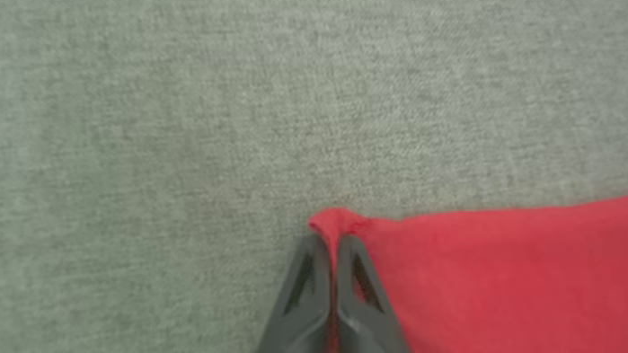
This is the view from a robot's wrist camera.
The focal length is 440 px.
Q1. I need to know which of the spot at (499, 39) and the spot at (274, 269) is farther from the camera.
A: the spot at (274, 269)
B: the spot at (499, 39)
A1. B: the spot at (499, 39)

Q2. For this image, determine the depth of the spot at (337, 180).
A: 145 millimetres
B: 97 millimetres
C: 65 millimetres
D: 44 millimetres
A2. B: 97 millimetres

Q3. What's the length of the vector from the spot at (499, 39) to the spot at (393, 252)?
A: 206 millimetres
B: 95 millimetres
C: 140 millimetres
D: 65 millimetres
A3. D: 65 millimetres

